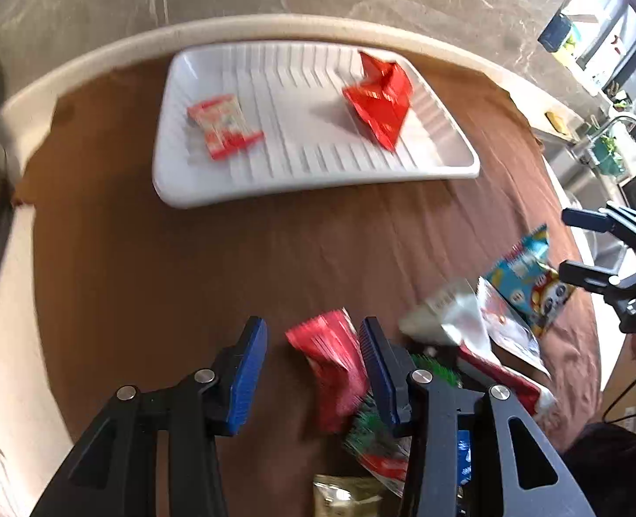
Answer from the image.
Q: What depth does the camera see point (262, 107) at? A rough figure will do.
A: 0.22 meters.
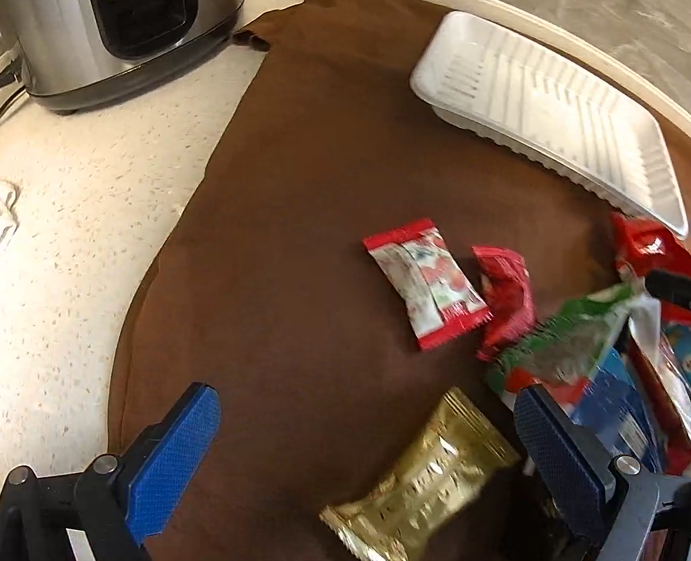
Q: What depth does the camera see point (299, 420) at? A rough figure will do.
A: 0.17 meters.
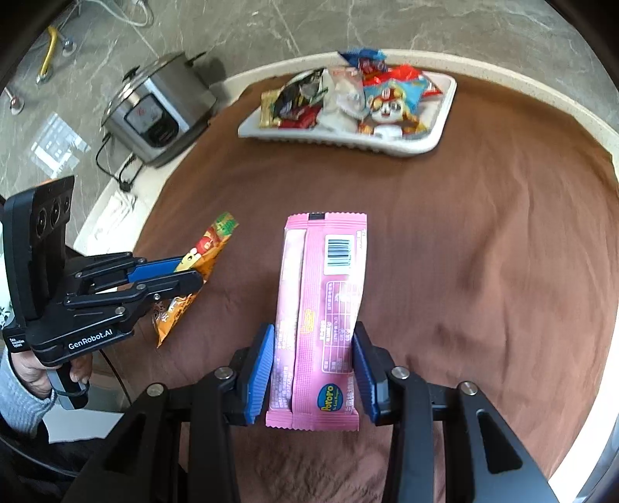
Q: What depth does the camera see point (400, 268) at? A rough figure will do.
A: 0.16 meters.
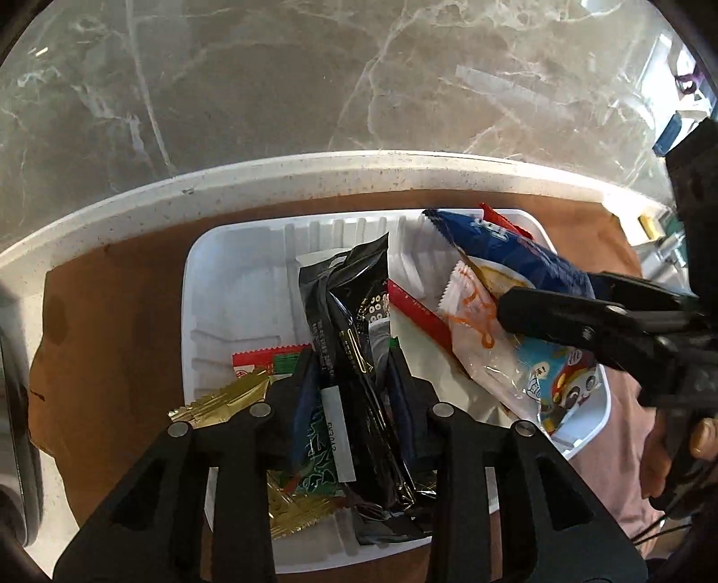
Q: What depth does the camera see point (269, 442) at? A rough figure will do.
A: 0.07 meters.
